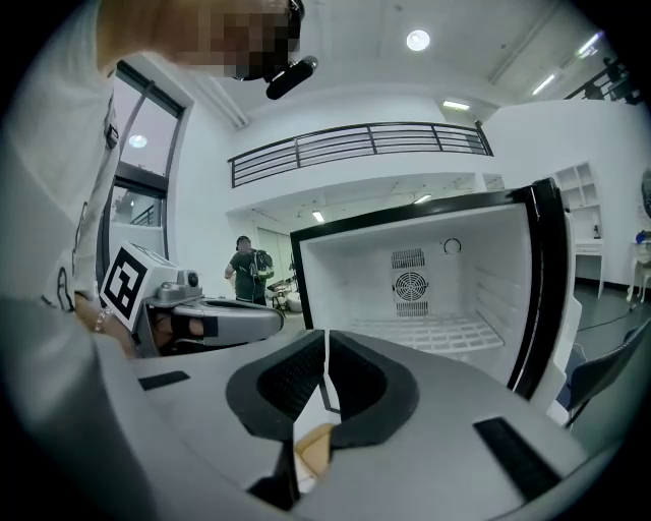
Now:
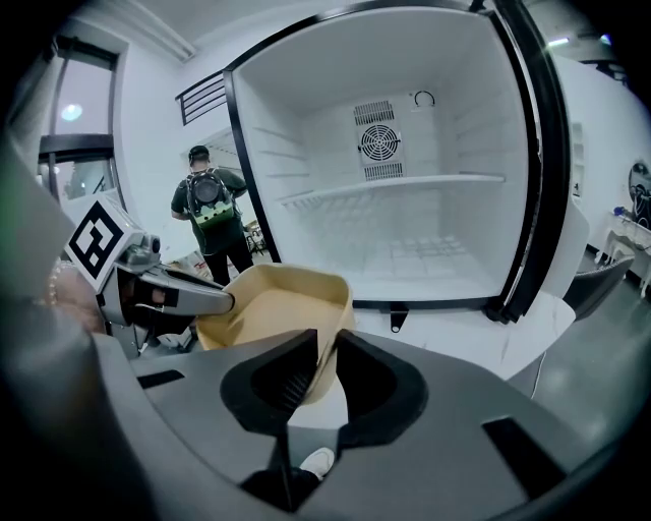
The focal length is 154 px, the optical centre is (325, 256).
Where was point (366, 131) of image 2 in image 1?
[400, 277]
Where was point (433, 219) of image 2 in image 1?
[451, 343]
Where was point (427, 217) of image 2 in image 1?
[446, 342]
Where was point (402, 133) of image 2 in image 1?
[430, 278]
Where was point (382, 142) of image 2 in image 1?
[413, 288]
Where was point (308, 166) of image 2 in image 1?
[350, 297]
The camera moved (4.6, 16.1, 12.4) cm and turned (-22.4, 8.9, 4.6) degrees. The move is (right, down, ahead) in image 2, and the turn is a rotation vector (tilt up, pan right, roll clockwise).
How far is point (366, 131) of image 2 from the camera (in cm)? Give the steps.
Same point in image 1: (400, 277)
Lens distortion: too large to triangulate
Depth ~ 28.6 cm
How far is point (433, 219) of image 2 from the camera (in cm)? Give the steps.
Same point in image 1: (451, 343)
Lens distortion: too large to triangulate
Depth ~ 33.3 cm
